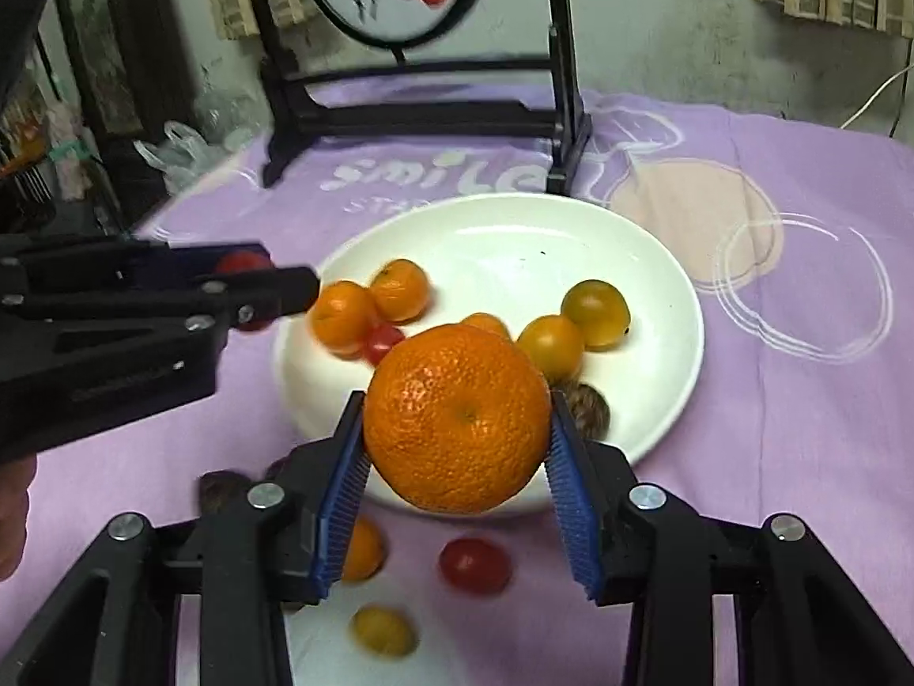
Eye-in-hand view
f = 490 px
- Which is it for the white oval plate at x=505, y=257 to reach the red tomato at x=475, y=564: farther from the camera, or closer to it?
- closer
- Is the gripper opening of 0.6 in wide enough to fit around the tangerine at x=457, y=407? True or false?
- false
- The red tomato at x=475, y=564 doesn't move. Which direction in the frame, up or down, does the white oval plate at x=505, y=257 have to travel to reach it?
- down
